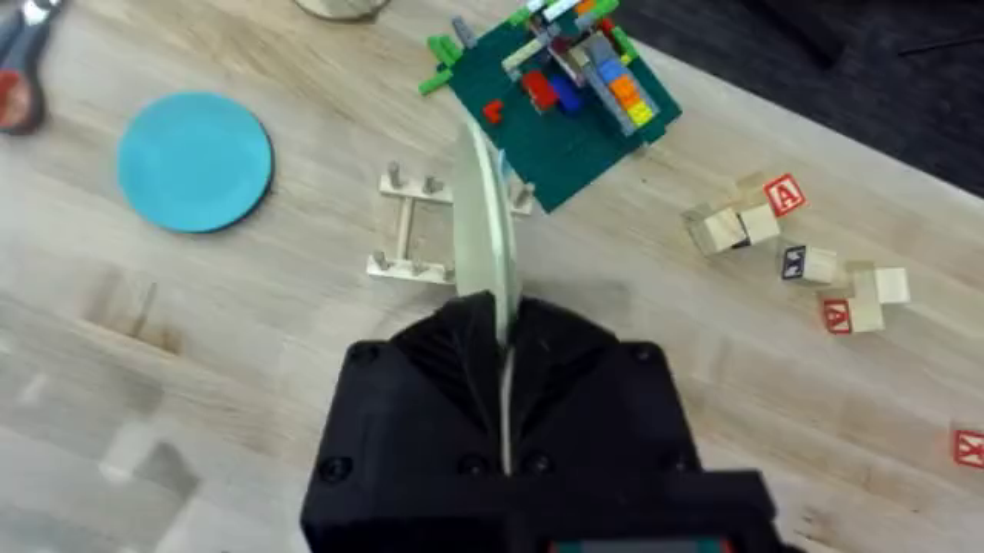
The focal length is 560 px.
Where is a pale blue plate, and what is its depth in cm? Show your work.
Pixel: (196, 151)
Edges: (119, 162), (272, 162)
Size in the image = 272 - 119 = 153 px
Actual size ≈ 11.6 cm
Distance from the camera = focal length · actual size / size in the image = 560 · 11.6 / 153 = 42.5 cm
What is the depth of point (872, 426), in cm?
50.1
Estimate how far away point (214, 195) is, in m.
0.446
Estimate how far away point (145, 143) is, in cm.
44.3
